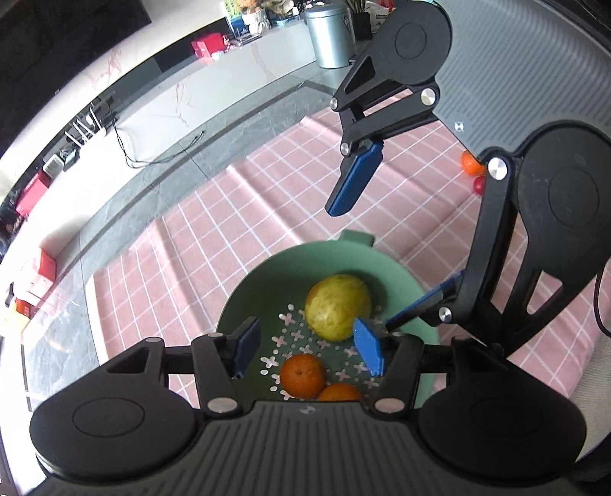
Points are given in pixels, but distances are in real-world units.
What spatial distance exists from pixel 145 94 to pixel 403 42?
1.711 meters

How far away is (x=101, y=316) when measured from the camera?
0.407 m

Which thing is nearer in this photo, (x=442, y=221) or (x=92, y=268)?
(x=442, y=221)

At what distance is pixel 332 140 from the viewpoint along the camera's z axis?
0.481 meters

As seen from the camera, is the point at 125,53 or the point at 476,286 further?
the point at 125,53

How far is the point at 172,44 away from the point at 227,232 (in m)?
1.571

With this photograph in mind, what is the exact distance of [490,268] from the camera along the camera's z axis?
89mm

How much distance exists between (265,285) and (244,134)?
1.180 meters

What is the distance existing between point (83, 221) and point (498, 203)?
5.902ft

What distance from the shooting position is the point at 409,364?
8.4cm

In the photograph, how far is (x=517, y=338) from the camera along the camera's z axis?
83mm

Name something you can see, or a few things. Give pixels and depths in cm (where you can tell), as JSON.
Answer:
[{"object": "green perforated bowl", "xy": [264, 282], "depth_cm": 28.9}, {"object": "yellow-green pear", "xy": [338, 307], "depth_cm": 27.0}, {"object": "small orange fruit", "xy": [471, 162]}, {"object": "pink cloth", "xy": [237, 237], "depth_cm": 41.9}, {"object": "steel bin", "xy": [330, 36], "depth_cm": 126.0}]

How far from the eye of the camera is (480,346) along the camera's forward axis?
0.087m

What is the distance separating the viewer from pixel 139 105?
3.848 feet

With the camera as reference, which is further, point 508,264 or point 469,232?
point 469,232

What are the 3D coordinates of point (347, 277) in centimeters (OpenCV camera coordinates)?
(4.1, 2.3, 29.0)

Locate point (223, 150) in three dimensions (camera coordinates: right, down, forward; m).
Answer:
(-0.392, -0.493, 1.241)

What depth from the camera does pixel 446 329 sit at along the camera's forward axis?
0.289 m
